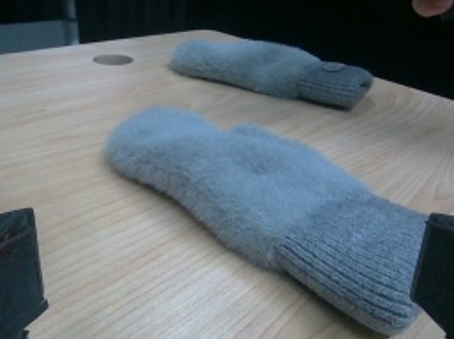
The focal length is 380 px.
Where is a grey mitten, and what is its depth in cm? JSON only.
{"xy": [269, 67], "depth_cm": 40.5}
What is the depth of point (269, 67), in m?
0.41
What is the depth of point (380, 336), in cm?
16.6
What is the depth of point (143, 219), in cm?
22.2
